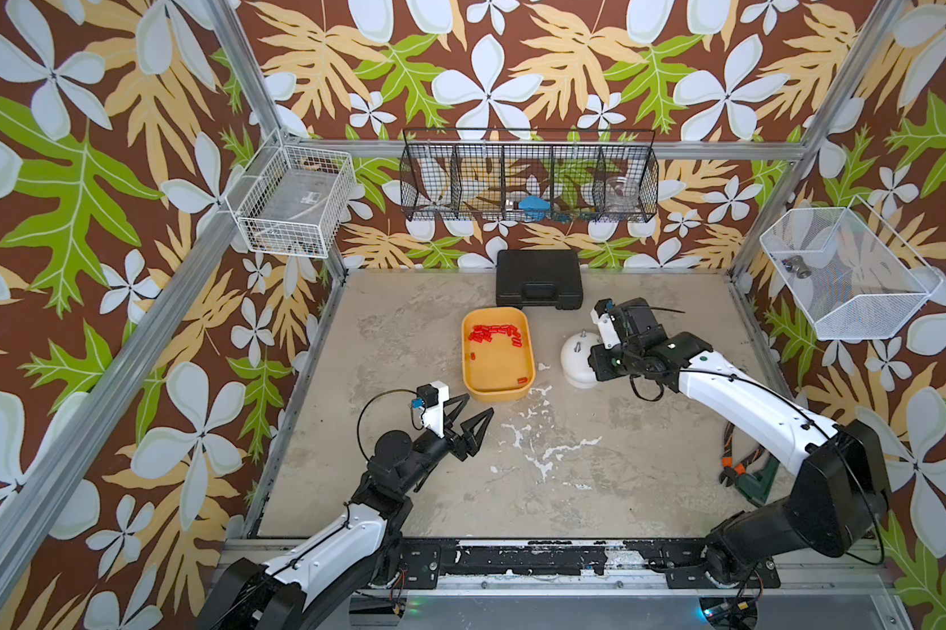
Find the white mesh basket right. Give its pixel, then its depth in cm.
(853, 277), 82.9 cm
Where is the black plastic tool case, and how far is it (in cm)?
(525, 277), 116.2 cm
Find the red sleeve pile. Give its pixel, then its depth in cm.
(483, 332), 108.1 cm
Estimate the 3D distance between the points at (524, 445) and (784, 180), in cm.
89.0
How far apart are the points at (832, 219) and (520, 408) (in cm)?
78.8
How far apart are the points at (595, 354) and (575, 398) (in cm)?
25.2
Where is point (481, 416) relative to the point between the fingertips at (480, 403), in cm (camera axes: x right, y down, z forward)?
0.8, 1.3, -5.1
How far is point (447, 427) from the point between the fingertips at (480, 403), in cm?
8.9
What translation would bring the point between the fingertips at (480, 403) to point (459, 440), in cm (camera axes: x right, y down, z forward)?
-2.8, 4.5, -8.9
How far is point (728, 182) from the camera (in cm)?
104.1
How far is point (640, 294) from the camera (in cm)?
120.1
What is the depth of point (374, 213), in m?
1.108
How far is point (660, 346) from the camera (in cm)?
61.6
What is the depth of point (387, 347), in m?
1.062
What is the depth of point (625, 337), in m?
0.674
